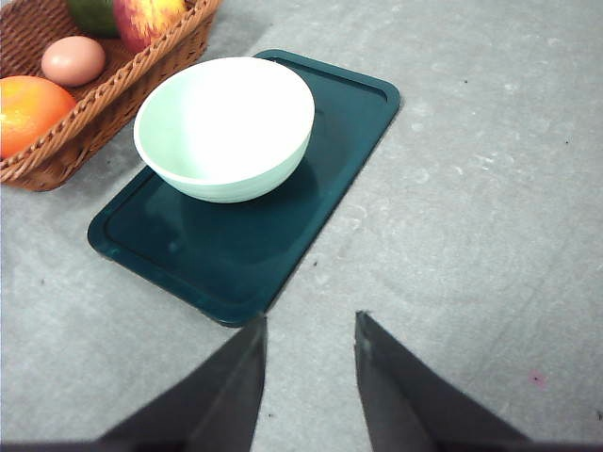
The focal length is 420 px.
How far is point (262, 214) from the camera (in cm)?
33.6
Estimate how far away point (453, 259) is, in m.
0.308
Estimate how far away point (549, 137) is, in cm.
36.3
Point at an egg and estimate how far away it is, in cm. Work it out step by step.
Location: (73, 60)
Endpoints: (73, 36), (73, 86)
Size in pixels = 86 − 36 = 50 px
True size ≈ 4.6 cm
Distance = focal length × true size ÷ size in pixels = 420 × 4.6 ÷ 50 = 38.6 cm
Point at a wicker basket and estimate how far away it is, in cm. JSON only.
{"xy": [34, 24], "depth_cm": 43.7}
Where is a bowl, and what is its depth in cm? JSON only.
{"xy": [222, 129], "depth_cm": 36.6}
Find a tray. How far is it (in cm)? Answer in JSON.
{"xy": [224, 258], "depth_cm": 31.7}
